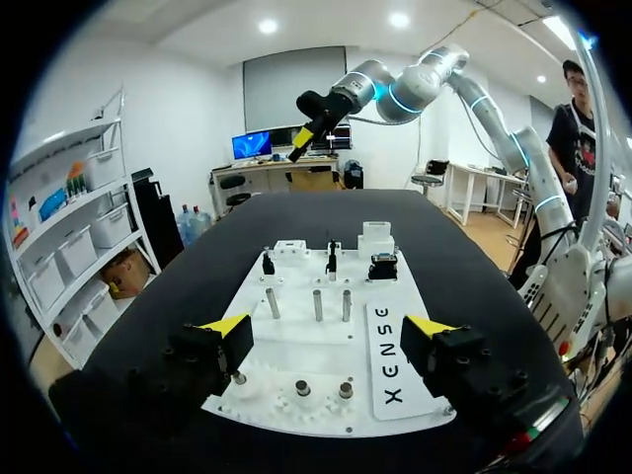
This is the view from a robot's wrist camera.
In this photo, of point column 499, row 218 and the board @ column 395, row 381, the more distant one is point column 499, row 218.
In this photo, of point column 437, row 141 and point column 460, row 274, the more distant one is point column 437, row 141.
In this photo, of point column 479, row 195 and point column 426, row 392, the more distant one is point column 479, row 195.
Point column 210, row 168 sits 2.33 metres from the camera.
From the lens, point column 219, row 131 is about 2.34 metres away.
